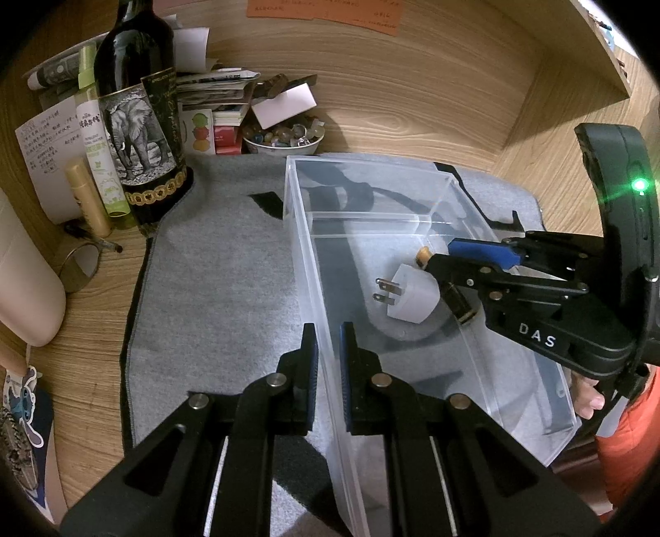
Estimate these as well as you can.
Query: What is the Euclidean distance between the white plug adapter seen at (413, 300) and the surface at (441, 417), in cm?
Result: roughly 11.8 cm
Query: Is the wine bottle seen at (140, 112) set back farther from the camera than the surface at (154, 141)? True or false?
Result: False
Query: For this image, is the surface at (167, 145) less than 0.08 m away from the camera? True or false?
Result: False
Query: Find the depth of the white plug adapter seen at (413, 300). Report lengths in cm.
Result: Estimated at 17.6 cm.
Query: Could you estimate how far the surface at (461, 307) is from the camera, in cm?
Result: 20.0 cm.
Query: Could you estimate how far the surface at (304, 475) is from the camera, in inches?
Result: 4.7 in, roughly.
